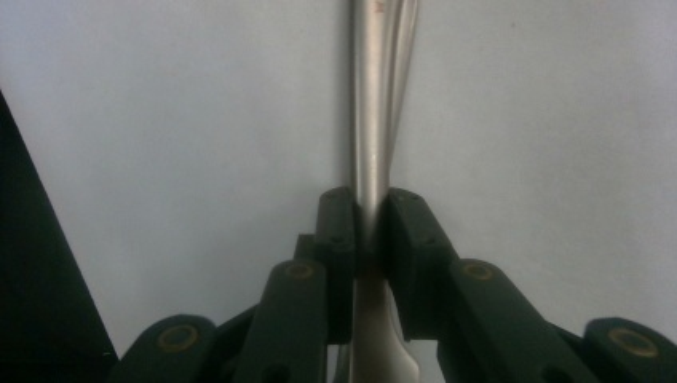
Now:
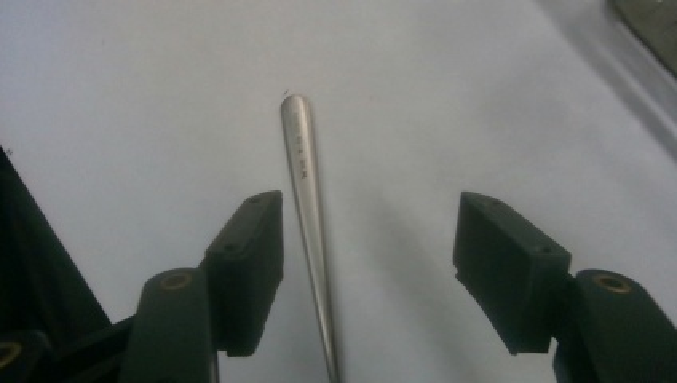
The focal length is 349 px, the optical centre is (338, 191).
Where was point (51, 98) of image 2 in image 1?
out of view
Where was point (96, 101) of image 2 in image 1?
out of view
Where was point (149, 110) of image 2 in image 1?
out of view
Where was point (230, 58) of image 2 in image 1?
out of view
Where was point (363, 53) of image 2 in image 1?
out of view
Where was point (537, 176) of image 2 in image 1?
[671, 204]
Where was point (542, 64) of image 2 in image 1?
out of view
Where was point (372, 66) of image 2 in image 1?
out of view
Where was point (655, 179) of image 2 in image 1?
out of view
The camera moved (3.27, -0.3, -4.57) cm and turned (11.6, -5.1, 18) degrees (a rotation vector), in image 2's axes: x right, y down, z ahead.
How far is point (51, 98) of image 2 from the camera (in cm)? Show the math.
In image 1: out of view, so can't triangulate
Depth ≈ 16.7 cm
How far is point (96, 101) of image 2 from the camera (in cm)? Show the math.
In image 1: out of view, so can't triangulate
Depth ≈ 16.5 cm
